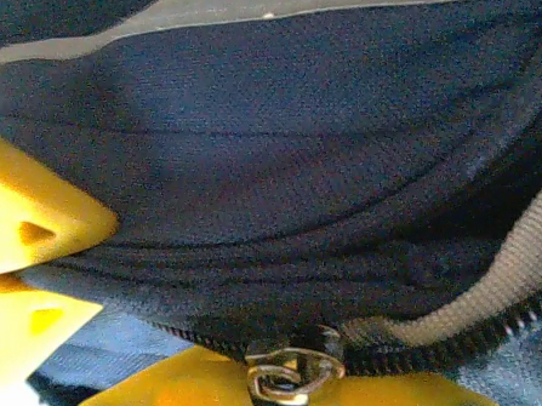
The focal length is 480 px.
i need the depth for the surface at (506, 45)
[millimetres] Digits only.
69
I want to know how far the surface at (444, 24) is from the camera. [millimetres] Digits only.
72
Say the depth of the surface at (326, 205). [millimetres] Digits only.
77
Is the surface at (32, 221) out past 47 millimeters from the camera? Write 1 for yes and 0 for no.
1
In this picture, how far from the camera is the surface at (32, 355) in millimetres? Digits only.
87
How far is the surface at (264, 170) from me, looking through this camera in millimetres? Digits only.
86
